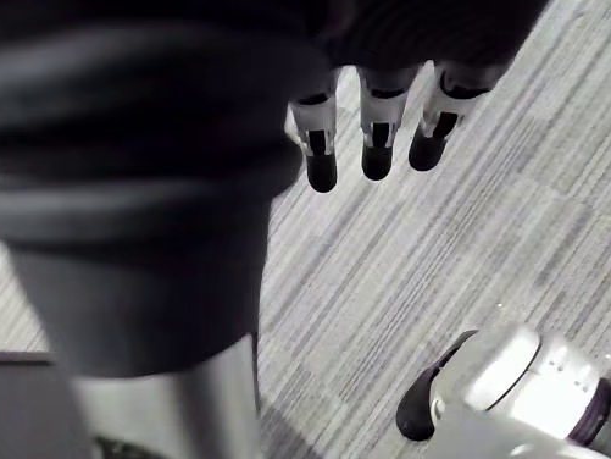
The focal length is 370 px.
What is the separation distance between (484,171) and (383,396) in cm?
41.2

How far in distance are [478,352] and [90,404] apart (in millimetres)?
251

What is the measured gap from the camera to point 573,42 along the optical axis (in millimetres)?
638

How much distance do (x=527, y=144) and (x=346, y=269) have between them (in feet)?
1.22

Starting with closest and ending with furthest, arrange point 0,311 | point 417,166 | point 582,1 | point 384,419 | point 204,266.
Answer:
1. point 204,266
2. point 417,166
3. point 384,419
4. point 582,1
5. point 0,311

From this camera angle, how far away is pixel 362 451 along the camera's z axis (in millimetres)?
554

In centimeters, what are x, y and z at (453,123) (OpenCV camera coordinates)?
(5.6, -4.0, 14.2)

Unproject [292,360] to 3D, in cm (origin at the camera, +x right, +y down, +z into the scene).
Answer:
(-2.4, 23.5, 65.0)

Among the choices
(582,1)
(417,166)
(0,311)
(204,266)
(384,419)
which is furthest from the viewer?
(0,311)

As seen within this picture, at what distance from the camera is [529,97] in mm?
642

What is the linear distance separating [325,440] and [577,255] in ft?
1.60

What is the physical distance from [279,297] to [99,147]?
2.191 ft

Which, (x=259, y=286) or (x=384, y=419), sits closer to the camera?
(x=259, y=286)

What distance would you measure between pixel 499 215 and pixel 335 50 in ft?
2.01

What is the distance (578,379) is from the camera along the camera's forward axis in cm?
21.0

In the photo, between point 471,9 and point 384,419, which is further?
point 384,419

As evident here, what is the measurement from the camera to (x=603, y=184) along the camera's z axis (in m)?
0.55

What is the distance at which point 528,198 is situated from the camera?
0.59m

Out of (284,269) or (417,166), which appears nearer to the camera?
(417,166)

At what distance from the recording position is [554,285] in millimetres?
528

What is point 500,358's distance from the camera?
22.8 centimetres

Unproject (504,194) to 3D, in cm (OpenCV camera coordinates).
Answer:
(33.0, -5.8, 60.4)

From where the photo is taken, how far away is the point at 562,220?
1.834 feet
